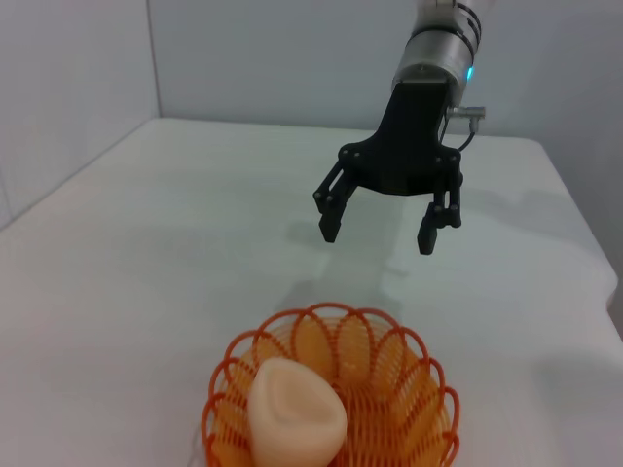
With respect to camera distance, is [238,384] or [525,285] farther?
[525,285]

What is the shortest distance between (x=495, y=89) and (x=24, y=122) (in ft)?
1.954

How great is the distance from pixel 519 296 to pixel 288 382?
26.0 centimetres

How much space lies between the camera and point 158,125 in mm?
890

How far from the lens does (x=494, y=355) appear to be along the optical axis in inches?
17.22

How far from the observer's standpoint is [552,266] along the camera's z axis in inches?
21.68

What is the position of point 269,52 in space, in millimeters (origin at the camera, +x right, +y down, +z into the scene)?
(-51, -261, 843)

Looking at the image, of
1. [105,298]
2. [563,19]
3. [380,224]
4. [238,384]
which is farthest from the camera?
[563,19]

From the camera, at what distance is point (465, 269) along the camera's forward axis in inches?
21.32

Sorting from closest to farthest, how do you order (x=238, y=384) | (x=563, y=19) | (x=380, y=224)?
(x=238, y=384) → (x=380, y=224) → (x=563, y=19)

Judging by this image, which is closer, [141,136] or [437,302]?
[437,302]

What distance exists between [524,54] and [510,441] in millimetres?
587

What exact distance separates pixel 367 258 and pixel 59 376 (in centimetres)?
28.1

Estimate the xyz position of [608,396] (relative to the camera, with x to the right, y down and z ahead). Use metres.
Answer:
(0.204, 0.108, 0.402)

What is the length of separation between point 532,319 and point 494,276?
6.4 centimetres

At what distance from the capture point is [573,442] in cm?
36.6

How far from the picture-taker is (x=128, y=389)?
0.399 metres

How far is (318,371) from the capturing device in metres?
0.392

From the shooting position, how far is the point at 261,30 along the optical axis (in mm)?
829

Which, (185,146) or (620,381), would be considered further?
(185,146)

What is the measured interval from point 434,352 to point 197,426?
0.587 ft

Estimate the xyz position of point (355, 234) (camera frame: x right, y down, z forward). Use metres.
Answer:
(0.052, -0.001, 0.600)

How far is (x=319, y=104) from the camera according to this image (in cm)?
87.2
